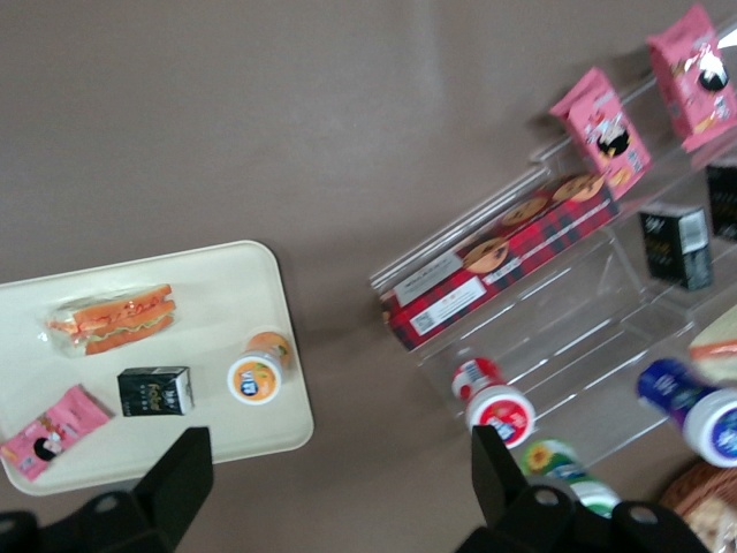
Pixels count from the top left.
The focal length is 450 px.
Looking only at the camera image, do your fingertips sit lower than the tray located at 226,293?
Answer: yes
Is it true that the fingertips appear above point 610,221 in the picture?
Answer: no
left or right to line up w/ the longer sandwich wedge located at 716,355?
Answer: right
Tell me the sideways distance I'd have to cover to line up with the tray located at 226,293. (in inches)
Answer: 6.4 to the left
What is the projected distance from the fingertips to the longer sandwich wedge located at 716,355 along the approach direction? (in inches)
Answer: 8.4
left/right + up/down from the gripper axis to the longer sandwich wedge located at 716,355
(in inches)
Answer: 11.8 to the right; 1.6 down
